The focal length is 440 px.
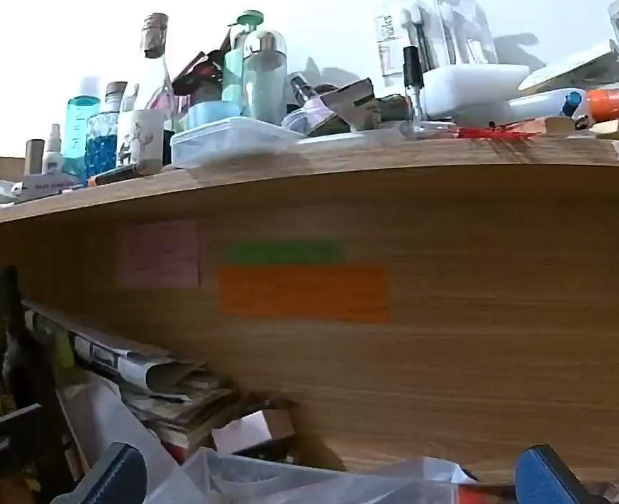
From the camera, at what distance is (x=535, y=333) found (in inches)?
15.78

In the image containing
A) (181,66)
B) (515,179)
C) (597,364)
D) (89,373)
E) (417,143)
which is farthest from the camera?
(181,66)

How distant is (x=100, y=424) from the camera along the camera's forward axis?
0.415m

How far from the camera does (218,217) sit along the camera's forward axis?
52.7 cm

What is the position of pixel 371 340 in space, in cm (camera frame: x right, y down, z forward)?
(6.7, 9.6, 46.7)

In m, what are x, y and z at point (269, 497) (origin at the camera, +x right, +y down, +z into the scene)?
(-0.045, 0.254, 0.404)

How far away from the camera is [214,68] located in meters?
0.446

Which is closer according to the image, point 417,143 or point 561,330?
point 417,143

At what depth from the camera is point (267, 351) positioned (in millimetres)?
513

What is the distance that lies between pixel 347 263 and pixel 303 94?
18.6cm

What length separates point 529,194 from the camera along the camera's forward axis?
357 mm

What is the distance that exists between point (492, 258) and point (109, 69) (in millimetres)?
618

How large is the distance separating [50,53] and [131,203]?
1.932 ft

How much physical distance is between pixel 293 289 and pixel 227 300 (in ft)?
0.299

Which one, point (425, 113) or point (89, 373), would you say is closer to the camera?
point (425, 113)

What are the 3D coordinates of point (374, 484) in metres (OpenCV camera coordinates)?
(0.062, 0.225, 0.381)

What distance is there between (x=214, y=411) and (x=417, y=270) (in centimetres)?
27.8

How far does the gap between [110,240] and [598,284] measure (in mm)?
621

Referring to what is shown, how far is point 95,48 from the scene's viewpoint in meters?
0.623

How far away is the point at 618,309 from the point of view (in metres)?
0.365

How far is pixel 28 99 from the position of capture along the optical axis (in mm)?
683

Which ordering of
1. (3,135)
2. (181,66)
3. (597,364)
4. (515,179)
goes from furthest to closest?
(3,135) > (181,66) > (597,364) > (515,179)

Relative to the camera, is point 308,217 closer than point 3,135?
Yes
